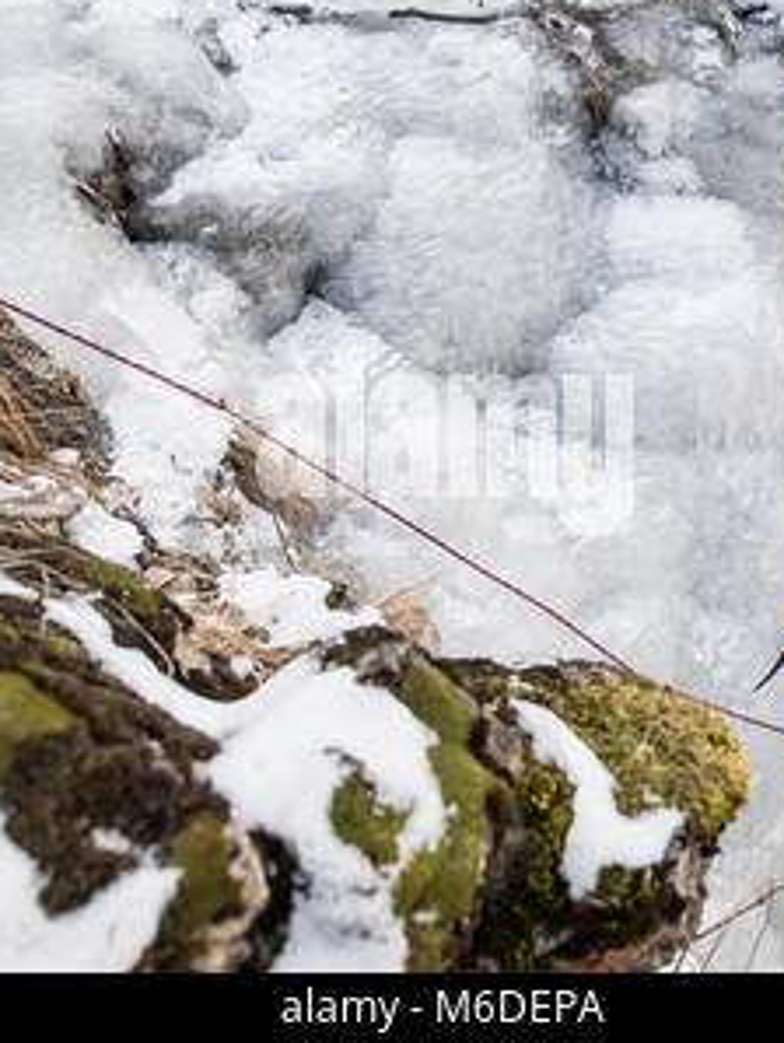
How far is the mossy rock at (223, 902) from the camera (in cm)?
120.5
